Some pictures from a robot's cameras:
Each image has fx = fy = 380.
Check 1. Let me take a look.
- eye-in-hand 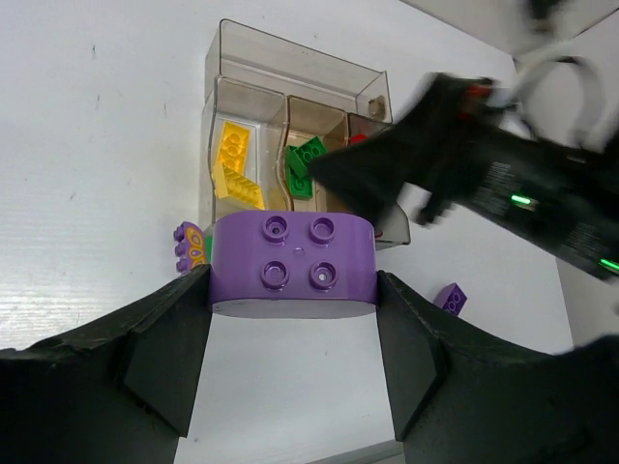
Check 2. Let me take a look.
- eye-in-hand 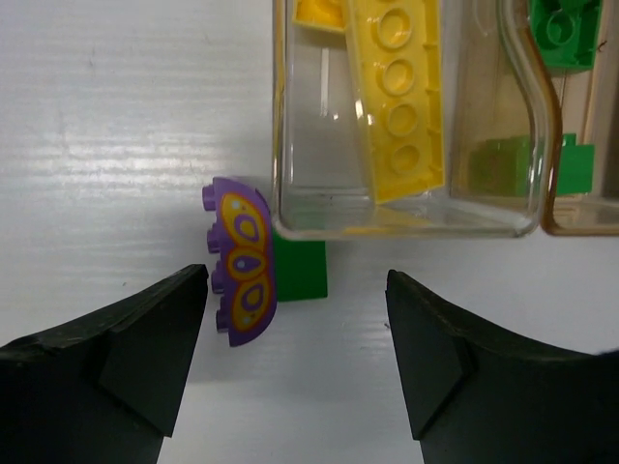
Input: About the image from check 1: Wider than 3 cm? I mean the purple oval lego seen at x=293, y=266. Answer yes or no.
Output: Yes
